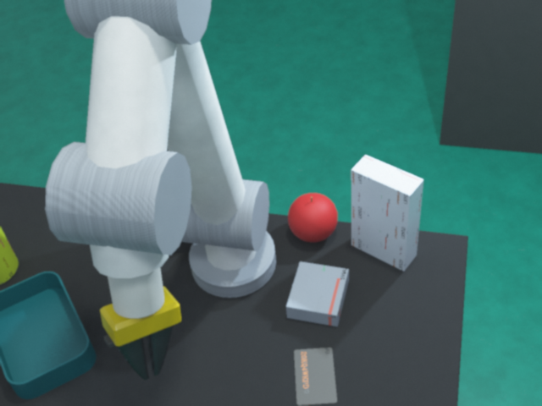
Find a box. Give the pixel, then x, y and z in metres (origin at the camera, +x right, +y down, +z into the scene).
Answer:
(318, 293), at (0.069, 0.133, 1.063)

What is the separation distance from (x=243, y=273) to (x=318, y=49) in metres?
1.732

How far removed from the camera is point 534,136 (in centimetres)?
215.6

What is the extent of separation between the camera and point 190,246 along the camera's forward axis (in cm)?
117.1

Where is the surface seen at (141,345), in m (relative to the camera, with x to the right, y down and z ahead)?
(-0.143, 0.157, 0.802)

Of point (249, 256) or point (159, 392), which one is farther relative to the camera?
point (249, 256)

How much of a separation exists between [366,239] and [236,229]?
0.226 m

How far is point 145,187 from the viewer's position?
0.669 meters

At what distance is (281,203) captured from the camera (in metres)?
2.148

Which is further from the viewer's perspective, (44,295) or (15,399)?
(44,295)

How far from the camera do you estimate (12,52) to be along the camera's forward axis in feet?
9.296

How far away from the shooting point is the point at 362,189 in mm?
1052

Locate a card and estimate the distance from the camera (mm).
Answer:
[315,376], 1001 mm

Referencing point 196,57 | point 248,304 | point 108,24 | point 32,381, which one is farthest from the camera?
point 248,304

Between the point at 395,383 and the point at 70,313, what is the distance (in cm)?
49.4

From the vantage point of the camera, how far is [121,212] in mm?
672

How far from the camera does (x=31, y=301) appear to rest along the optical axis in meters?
1.130

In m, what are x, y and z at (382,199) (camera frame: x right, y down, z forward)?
(0.159, -0.005, 1.036)

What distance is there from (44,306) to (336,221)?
47.1 cm
